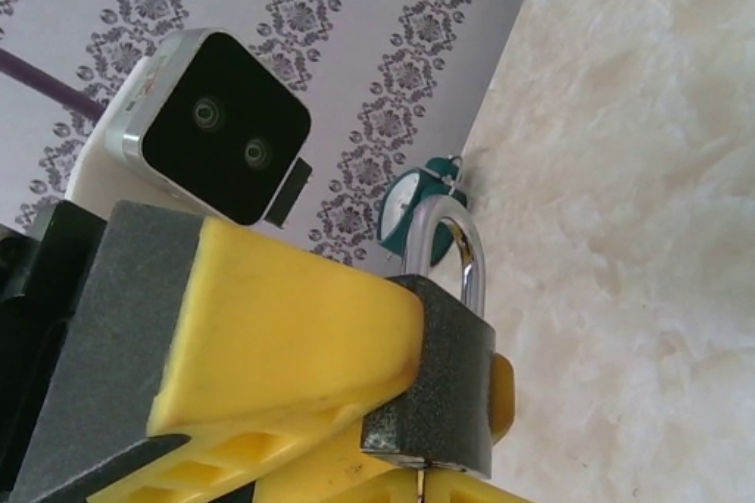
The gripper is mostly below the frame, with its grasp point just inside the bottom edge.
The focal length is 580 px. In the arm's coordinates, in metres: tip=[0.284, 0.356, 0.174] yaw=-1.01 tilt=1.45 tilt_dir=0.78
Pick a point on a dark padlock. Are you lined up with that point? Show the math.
Dark padlock: pixel (434, 425)
Spot straight below the gripper: (417, 499)
Error right in the image: about 0.013 m
Error up in the image: about 0.005 m
Image right, in the arm's axes = (cos(yaw), sin(yaw)) = (cos(-1.01), sin(-1.01)) = (0.532, -0.847)
Image up, in the arm's axes = (-sin(yaw), cos(yaw)) = (0.847, 0.532)
Move = error right * image right + error up * image up = 0.013 * (0.532, -0.847) + 0.005 * (0.847, 0.532) = (0.011, -0.008) m
New position = tip + move = (0.284, 0.356) + (0.011, -0.008) = (0.295, 0.348) m
Distance to move = sqrt(0.011^2 + (-0.008)^2) = 0.014 m
Lined up (within 0.02 m)? 0.014 < 0.02, so yes
